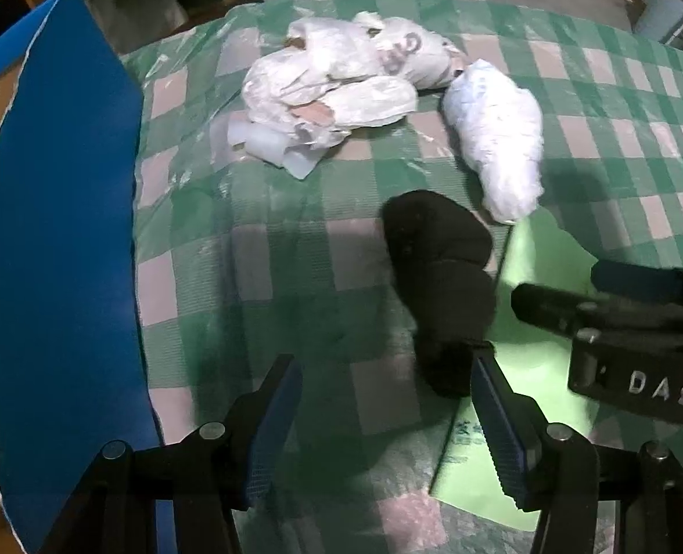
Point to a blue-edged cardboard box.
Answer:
(38,249)

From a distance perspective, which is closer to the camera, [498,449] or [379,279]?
[498,449]

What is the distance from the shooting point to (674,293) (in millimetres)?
120

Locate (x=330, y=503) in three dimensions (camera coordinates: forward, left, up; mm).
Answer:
(141, 8, -105)

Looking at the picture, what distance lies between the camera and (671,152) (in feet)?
0.661

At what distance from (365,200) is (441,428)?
0.400ft

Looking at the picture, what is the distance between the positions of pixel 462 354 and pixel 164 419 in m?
0.151

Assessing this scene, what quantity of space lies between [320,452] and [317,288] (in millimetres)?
76

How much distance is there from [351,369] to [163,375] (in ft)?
0.321

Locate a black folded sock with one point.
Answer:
[447,283]

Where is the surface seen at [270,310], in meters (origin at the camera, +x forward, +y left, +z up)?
(0.159, 0.032, -0.015)

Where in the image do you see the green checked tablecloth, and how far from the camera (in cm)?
(647, 156), 20.1 cm

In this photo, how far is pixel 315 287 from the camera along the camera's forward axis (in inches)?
6.53

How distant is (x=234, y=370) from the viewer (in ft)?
0.506

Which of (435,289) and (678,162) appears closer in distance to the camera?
(435,289)

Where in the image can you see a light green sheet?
[525, 388]

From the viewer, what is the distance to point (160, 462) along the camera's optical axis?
0.072 metres

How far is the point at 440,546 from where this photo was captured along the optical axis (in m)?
0.138

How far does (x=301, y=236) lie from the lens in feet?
0.557

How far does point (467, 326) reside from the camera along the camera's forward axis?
0.463 ft

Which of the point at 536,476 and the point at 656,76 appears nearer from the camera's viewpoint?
the point at 536,476
